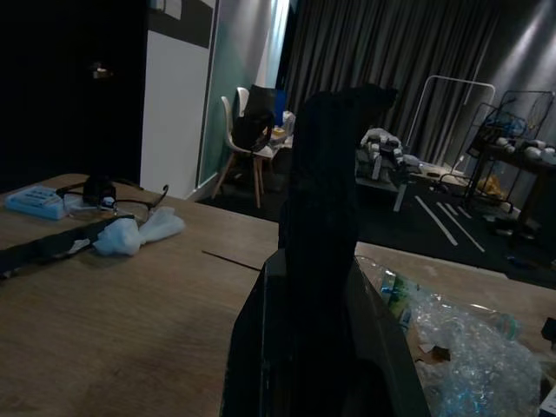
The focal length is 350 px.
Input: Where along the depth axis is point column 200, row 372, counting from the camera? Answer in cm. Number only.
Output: 31.7
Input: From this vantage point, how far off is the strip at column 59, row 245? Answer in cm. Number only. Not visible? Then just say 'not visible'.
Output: 41.8
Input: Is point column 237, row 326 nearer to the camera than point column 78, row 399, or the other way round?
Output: point column 237, row 326
